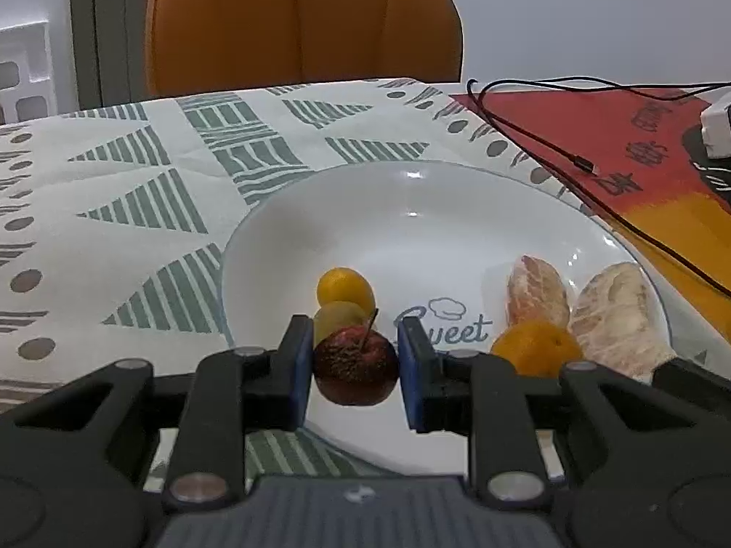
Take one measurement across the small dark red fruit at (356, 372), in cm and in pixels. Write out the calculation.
Real size ≈ 2.0 cm
Edges: (356, 325), (356, 405)
Apparent size = 405 - 325 = 80 px
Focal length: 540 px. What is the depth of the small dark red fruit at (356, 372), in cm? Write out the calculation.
Distance from the camera = focal length × real size / apparent size = 540 × 2.0 / 80 = 13.5 cm
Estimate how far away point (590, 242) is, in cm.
27.9
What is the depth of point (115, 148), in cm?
36.9
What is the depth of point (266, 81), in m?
0.721
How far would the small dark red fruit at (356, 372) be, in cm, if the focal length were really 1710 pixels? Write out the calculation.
Distance from the camera = focal length × real size / apparent size = 1710 × 2.0 / 80 = 42.8 cm
